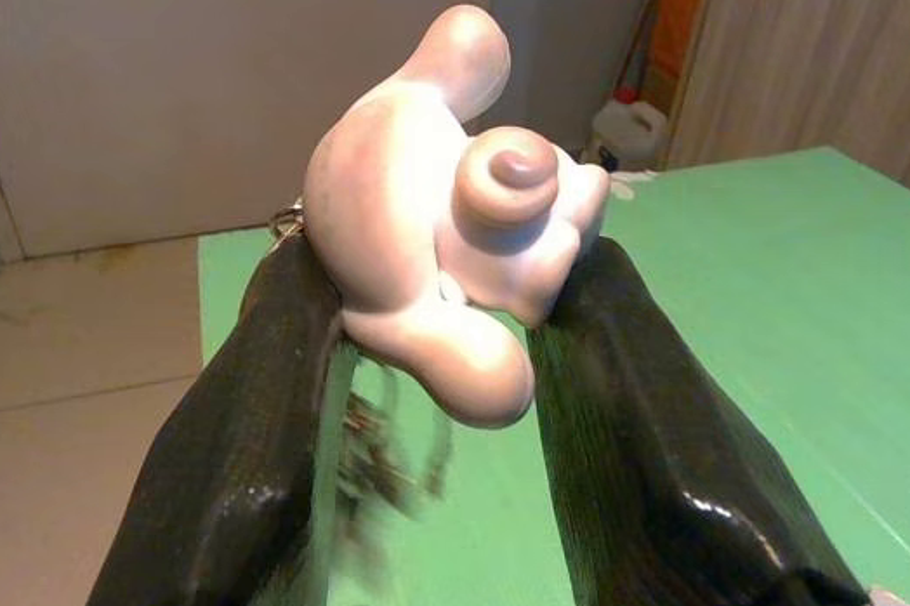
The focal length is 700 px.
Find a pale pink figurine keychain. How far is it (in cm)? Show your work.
Position in the image: (436, 224)
Edges: (350, 108), (551, 305)
Apparent size = √((551 - 350)² + (305 - 108)²) = 281 px
Actual size ≈ 3.3 cm
Distance = focal length × actual size / apparent size = 700 × 3.3 / 281 = 8.2 cm
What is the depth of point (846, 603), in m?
0.056
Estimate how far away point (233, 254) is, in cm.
52.6
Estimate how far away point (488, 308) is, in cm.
7.8
